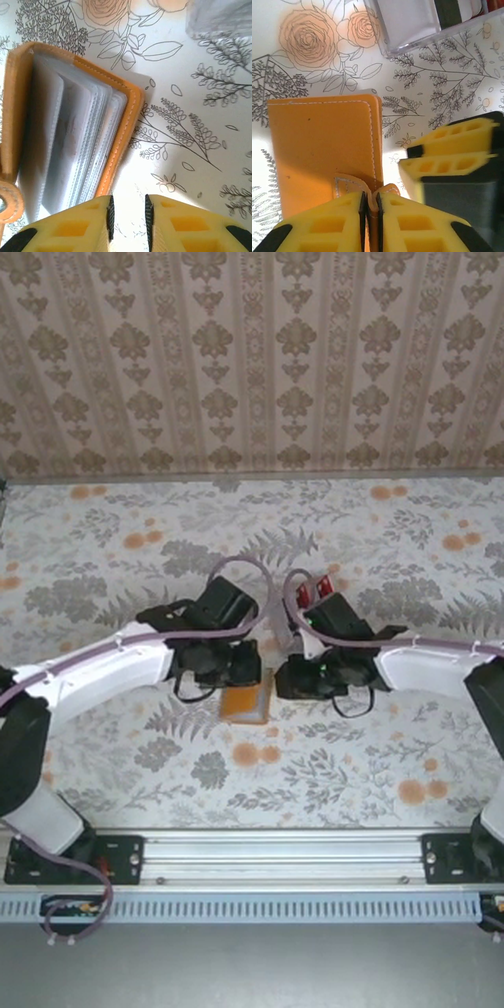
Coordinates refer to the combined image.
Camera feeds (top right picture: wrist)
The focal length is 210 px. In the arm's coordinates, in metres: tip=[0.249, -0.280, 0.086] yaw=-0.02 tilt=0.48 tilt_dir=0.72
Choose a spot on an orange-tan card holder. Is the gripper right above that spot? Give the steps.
Orange-tan card holder: at (320, 146)
Going straight down, the gripper lands at: (371, 201)
Gap right in the image ≈ -0.017 m
Gap up in the image ≈ 0.021 m
Image right, in the arm's axes = (cos(yaw), sin(yaw)) = (cos(-0.02), sin(-0.02)) = (1.000, -0.020)
Image up, in the arm's axes = (-sin(yaw), cos(yaw)) = (0.020, 1.000)
Move = gap right × image right + gap up × image up = -0.017 × (1.000, -0.020) + 0.021 × (0.020, 1.000) = (-0.017, 0.021) m
Target = tip + move = (0.249, -0.280) + (-0.017, 0.021) = (0.232, -0.259) m
Length of the move = √((-0.017)² + 0.021²) = 0.027 m
Lined up (within 0.02 m)? 0.027 ≥ 0.02, so no
